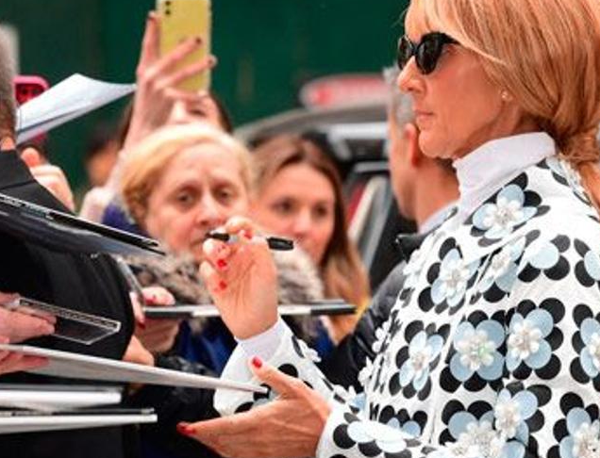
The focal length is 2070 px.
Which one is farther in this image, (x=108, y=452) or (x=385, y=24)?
(x=385, y=24)

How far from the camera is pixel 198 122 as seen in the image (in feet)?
17.9

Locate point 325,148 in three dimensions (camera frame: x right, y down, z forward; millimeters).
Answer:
(76, -245, 6288)

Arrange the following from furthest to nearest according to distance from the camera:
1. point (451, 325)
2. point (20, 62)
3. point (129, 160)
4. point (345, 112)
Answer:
point (20, 62)
point (345, 112)
point (129, 160)
point (451, 325)

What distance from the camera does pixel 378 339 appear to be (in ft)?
11.2

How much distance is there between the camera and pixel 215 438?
318cm

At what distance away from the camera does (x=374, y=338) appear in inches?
167

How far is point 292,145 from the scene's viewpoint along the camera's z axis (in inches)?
242

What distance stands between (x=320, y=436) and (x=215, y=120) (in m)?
2.85

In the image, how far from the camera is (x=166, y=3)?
515cm

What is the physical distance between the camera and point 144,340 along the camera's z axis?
4.25 meters

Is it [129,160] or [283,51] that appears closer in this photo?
[129,160]

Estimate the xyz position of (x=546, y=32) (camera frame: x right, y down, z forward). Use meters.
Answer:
(0.37, -0.30, 3.12)

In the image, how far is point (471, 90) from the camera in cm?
317

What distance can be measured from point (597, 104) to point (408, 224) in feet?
7.14

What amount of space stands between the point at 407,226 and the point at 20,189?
2119mm

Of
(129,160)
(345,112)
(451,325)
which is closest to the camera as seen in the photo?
(451,325)

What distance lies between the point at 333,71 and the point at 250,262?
34.2ft

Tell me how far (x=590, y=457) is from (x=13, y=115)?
46.1 inches

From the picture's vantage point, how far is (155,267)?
4.52 m

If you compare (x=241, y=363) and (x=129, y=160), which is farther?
(x=129, y=160)

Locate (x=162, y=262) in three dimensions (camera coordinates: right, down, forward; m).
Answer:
(-0.30, 0.07, 4.50)

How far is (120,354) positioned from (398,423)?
66 cm
